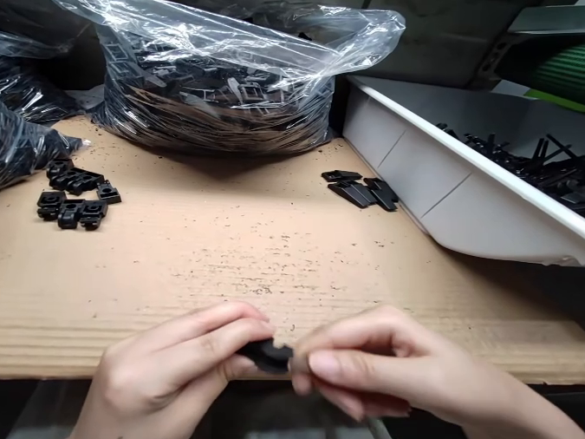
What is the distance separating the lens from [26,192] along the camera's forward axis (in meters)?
0.225

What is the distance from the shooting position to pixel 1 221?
0.648 feet

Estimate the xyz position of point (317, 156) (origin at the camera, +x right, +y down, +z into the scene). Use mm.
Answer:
(37, -129, 431)

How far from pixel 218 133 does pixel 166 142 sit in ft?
0.283

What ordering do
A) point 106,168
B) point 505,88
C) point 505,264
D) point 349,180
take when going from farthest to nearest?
point 505,88
point 349,180
point 505,264
point 106,168

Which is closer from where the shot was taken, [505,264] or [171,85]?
[171,85]

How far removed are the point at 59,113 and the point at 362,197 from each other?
0.456 meters

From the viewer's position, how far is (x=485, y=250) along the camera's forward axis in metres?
0.275

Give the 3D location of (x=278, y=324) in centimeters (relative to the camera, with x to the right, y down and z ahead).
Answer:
(-1.1, 9.8, 21.0)

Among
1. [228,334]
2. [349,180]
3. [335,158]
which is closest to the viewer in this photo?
[228,334]

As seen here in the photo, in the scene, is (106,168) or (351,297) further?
(106,168)

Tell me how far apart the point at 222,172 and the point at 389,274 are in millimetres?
233

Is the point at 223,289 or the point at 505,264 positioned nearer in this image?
the point at 223,289

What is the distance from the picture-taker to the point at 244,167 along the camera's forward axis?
14.14 inches

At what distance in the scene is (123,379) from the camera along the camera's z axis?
110mm

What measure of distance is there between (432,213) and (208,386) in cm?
28.4

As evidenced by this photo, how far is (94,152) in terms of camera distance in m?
0.300

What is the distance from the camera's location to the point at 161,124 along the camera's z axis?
271 mm

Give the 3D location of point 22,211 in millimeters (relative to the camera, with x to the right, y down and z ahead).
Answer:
(-247, -8, 209)

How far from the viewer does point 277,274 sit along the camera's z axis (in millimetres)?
242

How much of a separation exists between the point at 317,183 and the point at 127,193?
0.231 m

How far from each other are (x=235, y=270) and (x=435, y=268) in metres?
0.190

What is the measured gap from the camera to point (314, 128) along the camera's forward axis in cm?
35.8
